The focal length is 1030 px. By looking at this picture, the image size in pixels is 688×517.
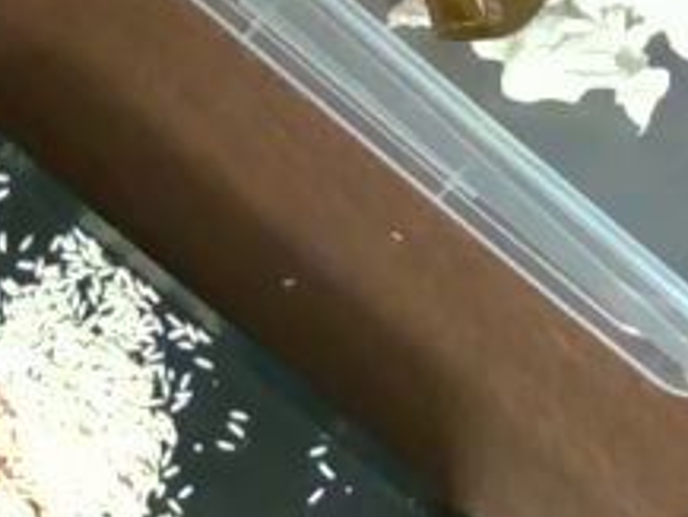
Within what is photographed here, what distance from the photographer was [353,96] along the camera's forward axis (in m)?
0.354

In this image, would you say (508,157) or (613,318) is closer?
(508,157)

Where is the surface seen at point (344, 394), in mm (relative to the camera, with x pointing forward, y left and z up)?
(349, 0, -47)

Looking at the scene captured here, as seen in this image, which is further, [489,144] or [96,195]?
[96,195]

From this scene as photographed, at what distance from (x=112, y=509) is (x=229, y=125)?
13.5 centimetres

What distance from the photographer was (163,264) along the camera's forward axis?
1.144 feet

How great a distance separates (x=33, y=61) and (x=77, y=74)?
0.051ft

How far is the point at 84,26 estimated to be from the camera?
0.353 meters

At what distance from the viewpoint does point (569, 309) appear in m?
0.355

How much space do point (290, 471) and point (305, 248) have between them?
75mm

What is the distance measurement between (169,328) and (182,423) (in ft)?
0.105

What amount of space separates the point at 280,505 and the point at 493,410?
0.259 feet

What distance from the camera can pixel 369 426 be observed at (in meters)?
0.350

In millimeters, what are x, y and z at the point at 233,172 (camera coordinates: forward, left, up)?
(352, 38, 29)

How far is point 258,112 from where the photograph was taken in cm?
35.4

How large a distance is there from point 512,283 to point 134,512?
0.149 m

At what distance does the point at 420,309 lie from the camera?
0.353m

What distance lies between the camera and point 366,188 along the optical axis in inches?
13.97

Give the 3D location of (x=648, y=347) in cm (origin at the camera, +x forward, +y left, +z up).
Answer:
(35.6, -10.4, -3.1)

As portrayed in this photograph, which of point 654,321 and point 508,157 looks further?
point 654,321

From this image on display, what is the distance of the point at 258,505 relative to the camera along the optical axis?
0.341 m
